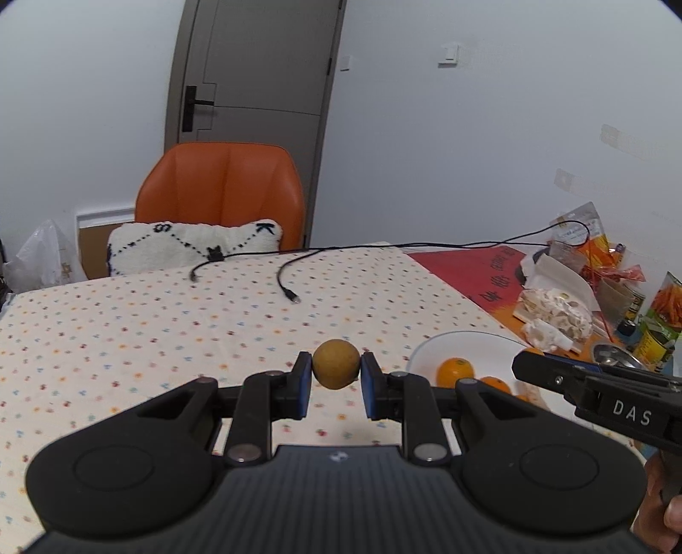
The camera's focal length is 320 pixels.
farther object (pixel (171, 374) | the brown round fruit at pixel (336, 370)): pixel (171, 374)
distance camera to pixel (287, 431): 24.0 cm
pixel (109, 188) depth estimate: 123.0 cm
true distance the brown round fruit at pixel (336, 370) to pixel (344, 30): 195.9 cm
pixel (296, 436) depth value: 23.8 cm
